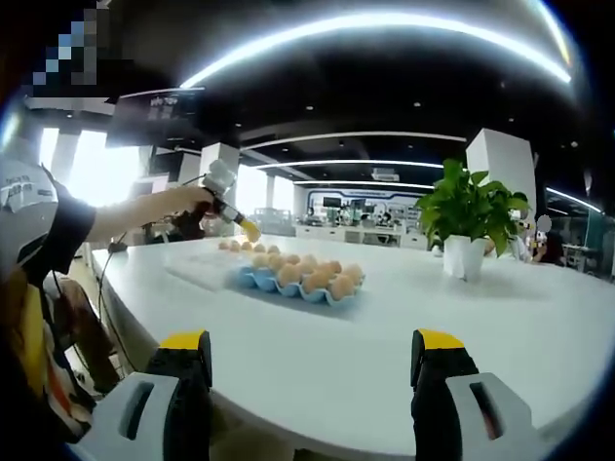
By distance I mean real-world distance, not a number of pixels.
### Measure how far the point at (343, 115) and the point at (193, 97) are from each other.
About 2.96 metres

### Compute the depth of the point at (243, 97) in camera coordinates.
About 2.67 metres

### I need to know which of the point at (193, 97) and the point at (343, 115) is farther from the camera.
The point at (343, 115)

### Is the distance from the camera to the point at (295, 106) greater than the distance to the point at (229, 162)? Yes or no?
No

### What is the depth value of the point at (301, 63)?
About 1.97 metres

### How far off is the point at (301, 63) from the point at (229, 162)?
About 2.98 metres

